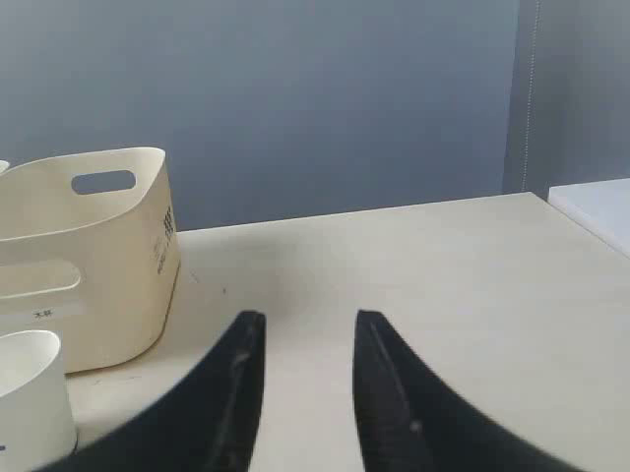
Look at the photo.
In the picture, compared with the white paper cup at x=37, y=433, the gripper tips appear higher.
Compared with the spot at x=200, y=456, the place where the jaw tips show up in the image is higher.
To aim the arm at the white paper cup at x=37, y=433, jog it 173 mm to the left and 166 mm down.
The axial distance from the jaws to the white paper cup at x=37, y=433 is 143 mm.
